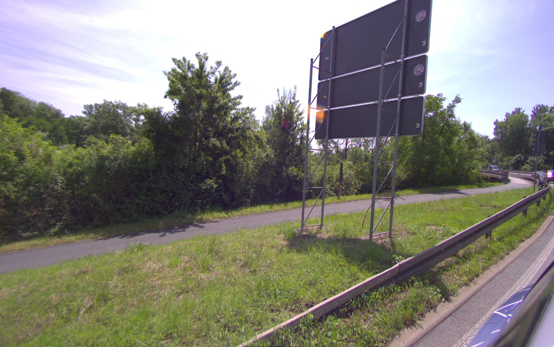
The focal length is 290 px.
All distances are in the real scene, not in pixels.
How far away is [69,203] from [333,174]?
1300 cm

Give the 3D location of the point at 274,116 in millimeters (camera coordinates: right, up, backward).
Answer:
(77, 2926, -16221)

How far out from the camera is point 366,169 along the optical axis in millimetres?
19881

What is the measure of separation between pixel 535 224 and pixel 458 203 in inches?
156

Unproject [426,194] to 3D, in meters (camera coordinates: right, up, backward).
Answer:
(9.18, -1.40, -17.16)

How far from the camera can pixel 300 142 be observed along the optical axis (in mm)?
15794

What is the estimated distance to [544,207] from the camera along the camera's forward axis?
423 inches

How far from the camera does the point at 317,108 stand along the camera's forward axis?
26.3ft

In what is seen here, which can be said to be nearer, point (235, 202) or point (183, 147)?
point (183, 147)

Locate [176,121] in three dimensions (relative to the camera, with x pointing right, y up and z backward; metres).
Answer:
(-3.75, 1.81, -11.12)

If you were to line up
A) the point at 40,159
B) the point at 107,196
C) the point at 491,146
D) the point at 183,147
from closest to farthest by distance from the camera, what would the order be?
the point at 40,159, the point at 107,196, the point at 183,147, the point at 491,146

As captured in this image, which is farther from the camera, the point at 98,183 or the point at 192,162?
the point at 192,162

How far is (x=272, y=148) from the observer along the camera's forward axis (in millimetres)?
14629

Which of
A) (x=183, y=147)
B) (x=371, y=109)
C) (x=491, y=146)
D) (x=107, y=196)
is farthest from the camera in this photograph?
(x=491, y=146)

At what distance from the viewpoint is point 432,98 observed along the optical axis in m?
21.0

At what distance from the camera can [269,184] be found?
13817 millimetres

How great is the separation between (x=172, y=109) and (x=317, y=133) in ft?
19.6

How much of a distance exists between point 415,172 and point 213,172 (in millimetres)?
15649

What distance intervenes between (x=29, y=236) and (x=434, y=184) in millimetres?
24069

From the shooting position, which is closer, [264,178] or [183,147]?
[183,147]

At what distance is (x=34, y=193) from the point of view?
29.0ft

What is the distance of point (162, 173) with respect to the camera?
10895 mm

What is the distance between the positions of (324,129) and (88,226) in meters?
7.97
